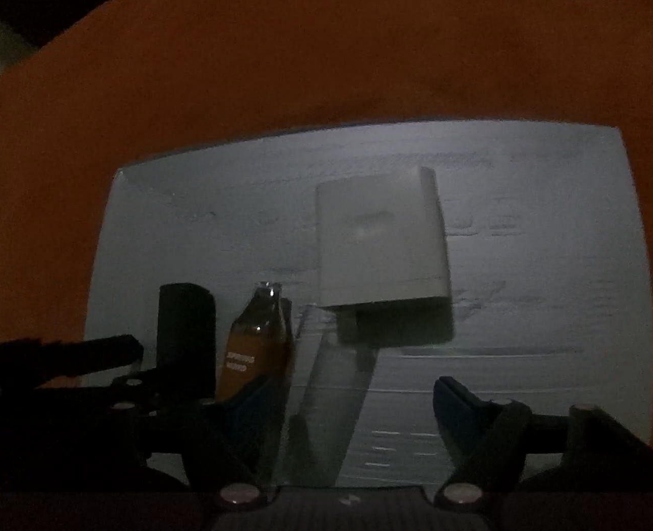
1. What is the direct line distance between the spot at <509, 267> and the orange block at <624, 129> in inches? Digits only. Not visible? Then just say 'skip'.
skip
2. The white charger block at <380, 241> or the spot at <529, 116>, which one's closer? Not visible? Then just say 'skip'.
white charger block at <380, 241>
